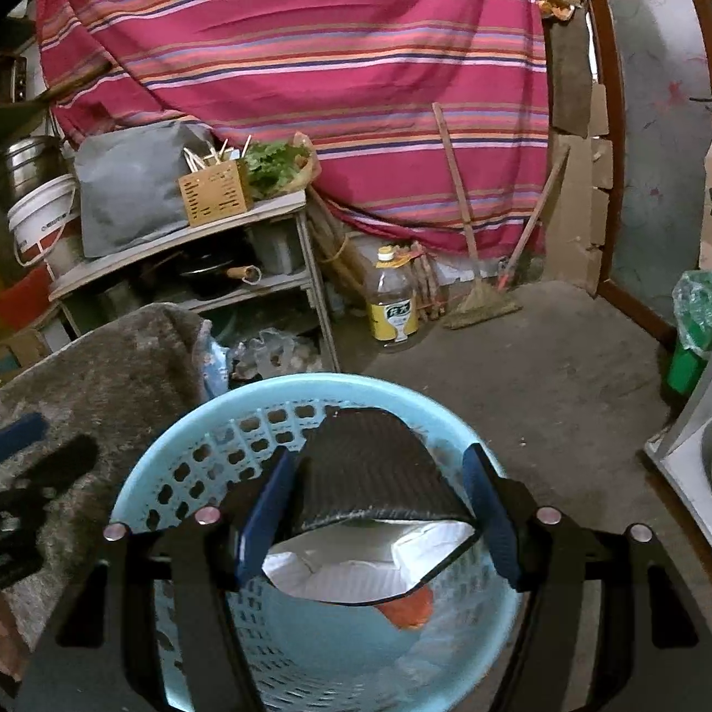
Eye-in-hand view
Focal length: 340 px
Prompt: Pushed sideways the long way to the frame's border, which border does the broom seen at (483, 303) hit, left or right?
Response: left

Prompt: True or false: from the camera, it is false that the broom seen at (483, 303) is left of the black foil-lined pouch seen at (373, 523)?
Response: true

